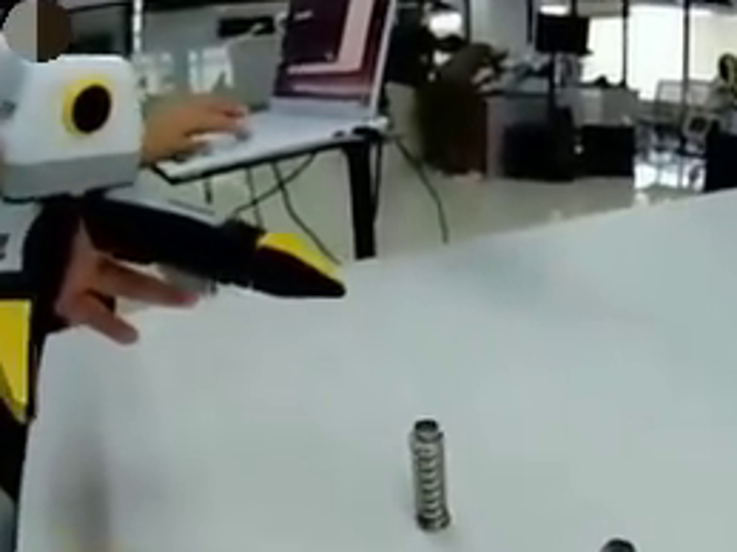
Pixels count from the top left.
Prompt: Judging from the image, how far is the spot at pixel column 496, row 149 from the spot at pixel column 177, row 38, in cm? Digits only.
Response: 316.8

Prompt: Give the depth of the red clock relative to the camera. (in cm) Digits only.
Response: red clock not found

